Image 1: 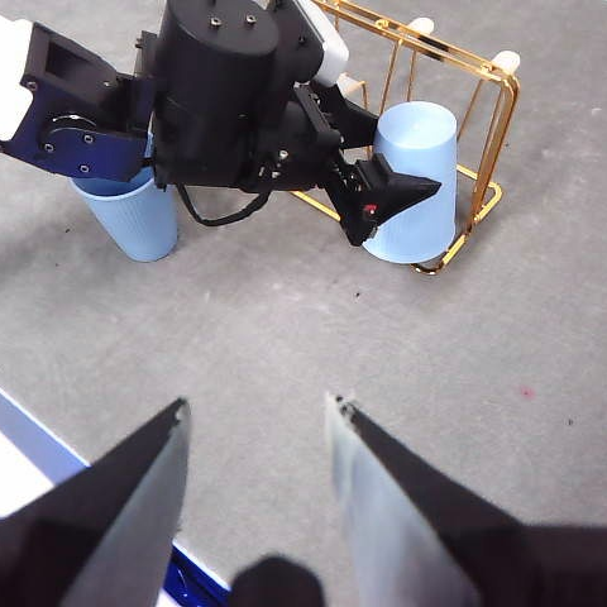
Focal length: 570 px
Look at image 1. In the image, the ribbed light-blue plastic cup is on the right.
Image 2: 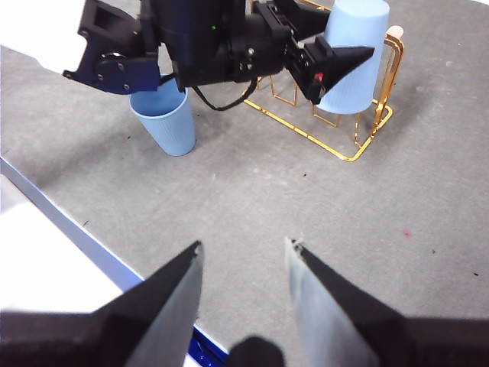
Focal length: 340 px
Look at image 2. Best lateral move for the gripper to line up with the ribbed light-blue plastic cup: left.
